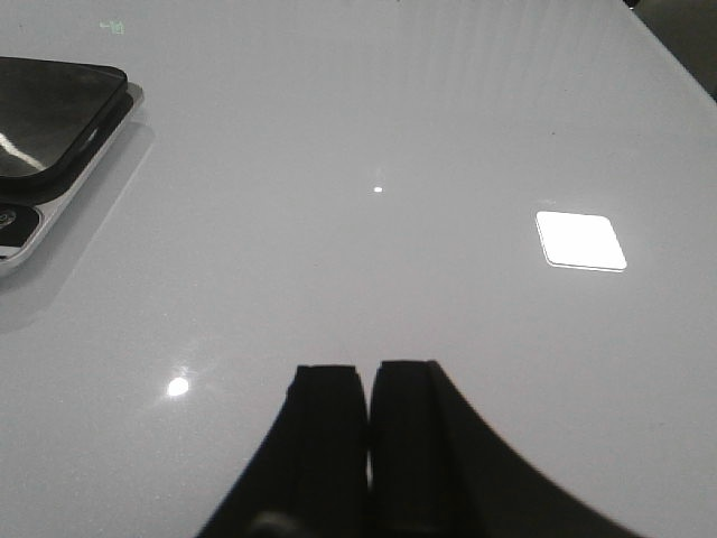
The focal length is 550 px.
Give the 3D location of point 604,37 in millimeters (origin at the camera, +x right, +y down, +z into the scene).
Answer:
(277, -242, 618)

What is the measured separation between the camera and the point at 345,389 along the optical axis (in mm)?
98

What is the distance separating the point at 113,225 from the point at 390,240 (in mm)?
166

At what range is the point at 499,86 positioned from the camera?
0.508 m

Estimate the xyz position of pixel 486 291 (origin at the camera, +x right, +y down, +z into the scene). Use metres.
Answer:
(0.074, 0.020, 0.310)

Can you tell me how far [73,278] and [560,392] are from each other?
25.7 centimetres

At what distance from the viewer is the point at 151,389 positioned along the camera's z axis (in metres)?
0.252

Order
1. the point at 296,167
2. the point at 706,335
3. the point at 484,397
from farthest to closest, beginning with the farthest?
the point at 296,167, the point at 706,335, the point at 484,397

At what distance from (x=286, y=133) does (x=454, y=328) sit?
216 millimetres

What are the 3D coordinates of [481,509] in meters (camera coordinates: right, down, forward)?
(0.015, 0.030, 0.065)

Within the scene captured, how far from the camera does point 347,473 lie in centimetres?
7.6

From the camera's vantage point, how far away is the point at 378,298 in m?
0.302

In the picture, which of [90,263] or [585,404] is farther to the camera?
[90,263]

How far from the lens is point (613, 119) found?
47.3 cm

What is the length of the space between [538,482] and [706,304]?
0.299m

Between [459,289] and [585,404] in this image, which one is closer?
[585,404]

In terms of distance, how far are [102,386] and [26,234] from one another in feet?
0.315

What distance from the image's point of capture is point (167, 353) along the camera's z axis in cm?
26.7

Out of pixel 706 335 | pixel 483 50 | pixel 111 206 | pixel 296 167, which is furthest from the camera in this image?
pixel 483 50

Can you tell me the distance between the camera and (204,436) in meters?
0.236

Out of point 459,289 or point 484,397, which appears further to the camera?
point 459,289

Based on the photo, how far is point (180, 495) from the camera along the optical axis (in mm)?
218

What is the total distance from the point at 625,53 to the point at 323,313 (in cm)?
48.5
